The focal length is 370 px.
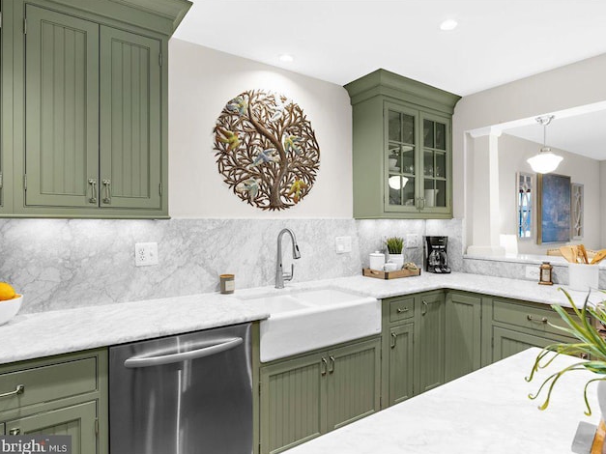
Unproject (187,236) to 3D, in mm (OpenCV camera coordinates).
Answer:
(-710, 57, 2303)

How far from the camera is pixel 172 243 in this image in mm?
2249

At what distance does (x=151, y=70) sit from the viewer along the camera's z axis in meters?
1.93

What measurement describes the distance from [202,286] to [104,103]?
3.79 ft

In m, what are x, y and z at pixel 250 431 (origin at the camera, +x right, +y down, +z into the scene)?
(-0.26, 1.02, 1.85)

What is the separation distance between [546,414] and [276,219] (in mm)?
2007

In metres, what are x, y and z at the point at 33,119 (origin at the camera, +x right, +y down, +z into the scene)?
(-1.18, -0.47, 1.64)

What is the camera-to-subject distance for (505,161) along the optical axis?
4.99 meters

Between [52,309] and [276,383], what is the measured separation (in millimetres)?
1210

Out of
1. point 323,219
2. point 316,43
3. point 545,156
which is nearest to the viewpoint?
point 316,43

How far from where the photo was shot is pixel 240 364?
5.93 feet

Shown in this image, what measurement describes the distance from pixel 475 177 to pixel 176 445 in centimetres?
309

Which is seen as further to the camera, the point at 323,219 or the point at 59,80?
the point at 323,219

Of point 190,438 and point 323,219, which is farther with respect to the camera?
point 323,219

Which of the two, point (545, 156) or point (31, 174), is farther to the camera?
point (545, 156)

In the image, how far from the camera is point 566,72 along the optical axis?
2.65m

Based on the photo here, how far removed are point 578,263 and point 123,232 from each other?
290 centimetres

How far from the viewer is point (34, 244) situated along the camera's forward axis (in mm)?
1870

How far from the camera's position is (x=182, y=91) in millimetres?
2306

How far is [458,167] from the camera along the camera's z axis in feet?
11.1

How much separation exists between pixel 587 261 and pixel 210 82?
2765mm

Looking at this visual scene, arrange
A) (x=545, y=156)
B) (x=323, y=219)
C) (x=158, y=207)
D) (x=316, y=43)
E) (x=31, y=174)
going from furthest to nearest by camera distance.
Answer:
(x=545, y=156) → (x=323, y=219) → (x=316, y=43) → (x=158, y=207) → (x=31, y=174)

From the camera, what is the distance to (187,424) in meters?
1.65
